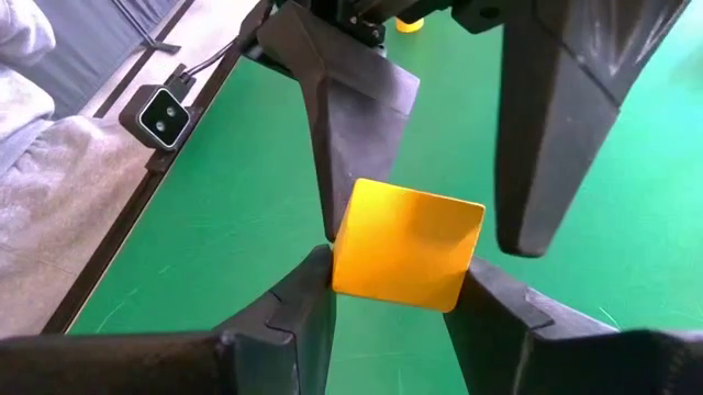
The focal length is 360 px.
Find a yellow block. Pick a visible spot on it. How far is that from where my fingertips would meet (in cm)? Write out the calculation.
Where the fingertips would meet: pixel (394, 260), depth ≈ 10.9 cm
Yellow block: pixel (409, 229), depth ≈ 8.6 cm
Ahead = object depth - fingertip depth = 8.6 - 10.9 = -2.3 cm
Right of the fingertips ≈ 0.1 cm
Down from the fingertips ≈ -1.1 cm
Distance = sqrt(ahead^2 + right^2 + down^2) = sqrt((-2.3)^2 + 0.1^2 + (-1.1)^2) = 2.6 cm
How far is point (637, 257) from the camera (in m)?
0.233
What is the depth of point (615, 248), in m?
0.238
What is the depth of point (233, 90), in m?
0.388
